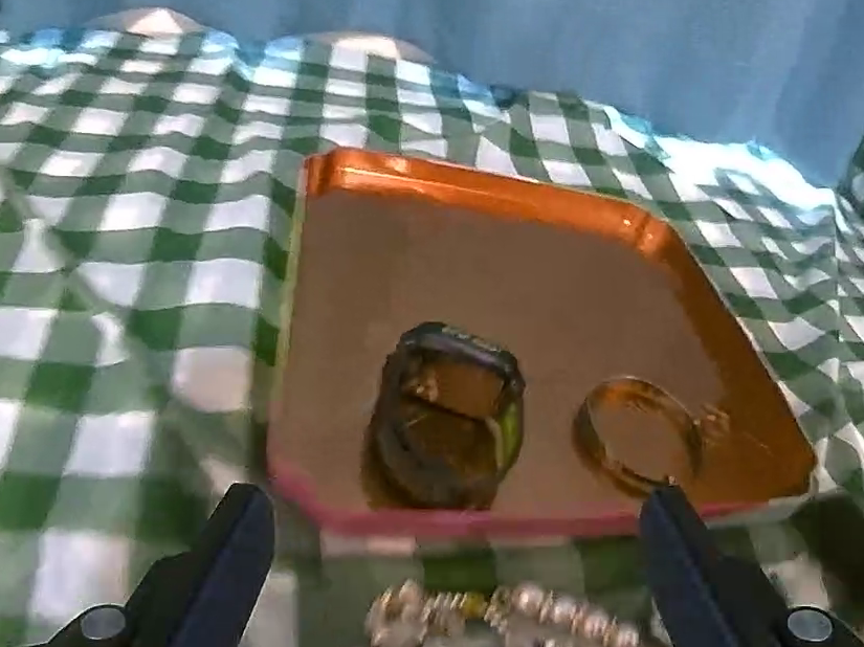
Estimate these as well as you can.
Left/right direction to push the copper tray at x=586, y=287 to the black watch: left.
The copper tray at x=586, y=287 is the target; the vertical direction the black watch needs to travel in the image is up.
